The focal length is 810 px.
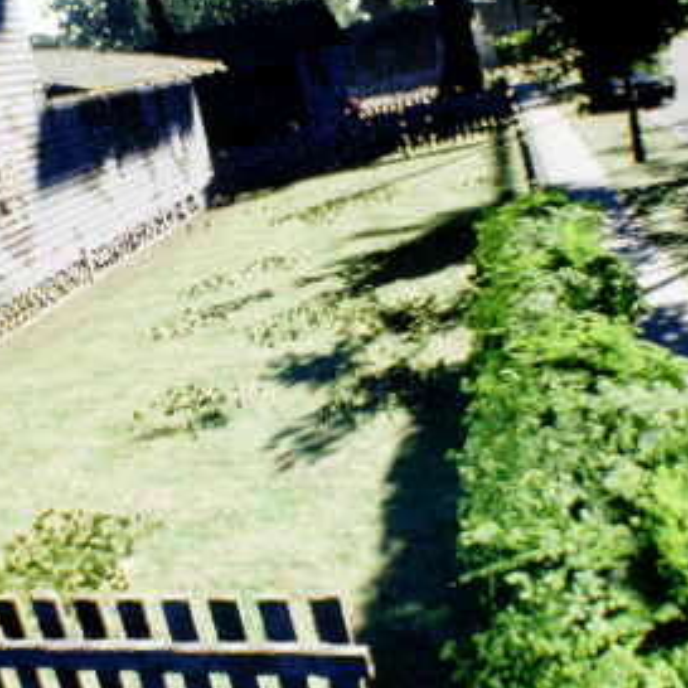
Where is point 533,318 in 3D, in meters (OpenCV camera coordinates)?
(1.41, -0.23, 6.63)

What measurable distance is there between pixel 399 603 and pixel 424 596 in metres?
0.19

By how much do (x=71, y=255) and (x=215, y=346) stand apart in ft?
24.4

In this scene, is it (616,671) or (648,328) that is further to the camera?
(648,328)

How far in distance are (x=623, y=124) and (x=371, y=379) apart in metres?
17.4

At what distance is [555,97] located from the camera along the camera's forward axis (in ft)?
116

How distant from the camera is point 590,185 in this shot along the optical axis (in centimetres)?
1761

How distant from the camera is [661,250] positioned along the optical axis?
493 inches

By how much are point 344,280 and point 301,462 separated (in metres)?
6.74

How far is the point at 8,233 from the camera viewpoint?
15680 millimetres

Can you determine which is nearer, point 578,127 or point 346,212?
point 346,212

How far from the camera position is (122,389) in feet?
38.0

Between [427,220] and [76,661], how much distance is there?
1506 centimetres

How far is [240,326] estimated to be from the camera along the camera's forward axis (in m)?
13.4

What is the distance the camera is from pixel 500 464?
14.0ft

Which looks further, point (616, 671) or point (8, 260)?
point (8, 260)

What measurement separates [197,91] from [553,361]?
3085 cm

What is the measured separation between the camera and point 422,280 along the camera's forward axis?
13.8m

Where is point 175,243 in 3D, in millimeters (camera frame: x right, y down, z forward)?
(-4853, -2892, 22140)

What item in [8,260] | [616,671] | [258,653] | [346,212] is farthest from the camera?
[346,212]

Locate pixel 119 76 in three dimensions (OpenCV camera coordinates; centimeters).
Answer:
(-595, -707, 2004)

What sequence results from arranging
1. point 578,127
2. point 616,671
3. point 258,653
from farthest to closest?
point 578,127
point 258,653
point 616,671

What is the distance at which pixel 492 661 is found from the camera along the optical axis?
126 inches
